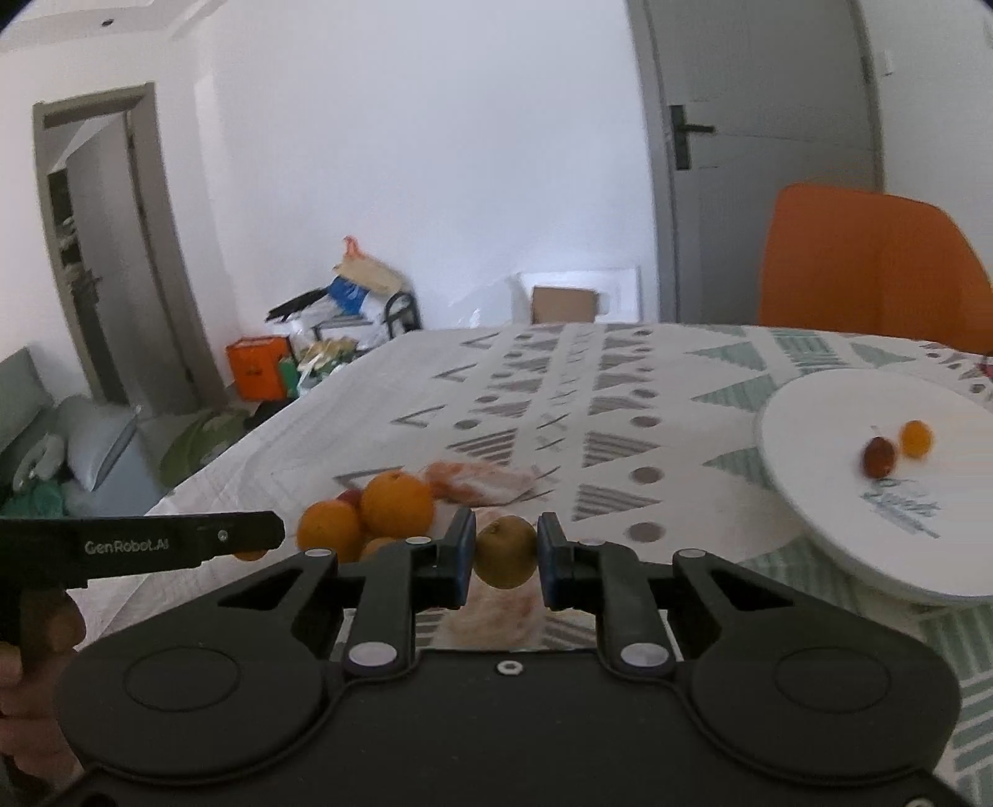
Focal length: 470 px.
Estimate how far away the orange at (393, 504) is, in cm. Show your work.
Real size: about 3.9 cm
Edge pixels: (361, 504), (434, 504)
Size in pixels = 434 - 361 = 73 px
Depth = focal length * real size / size in pixels = 470 * 3.9 / 73 = 25.1 cm
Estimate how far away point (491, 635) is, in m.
0.176
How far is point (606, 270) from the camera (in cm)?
164.1
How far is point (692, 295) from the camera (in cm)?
157.3
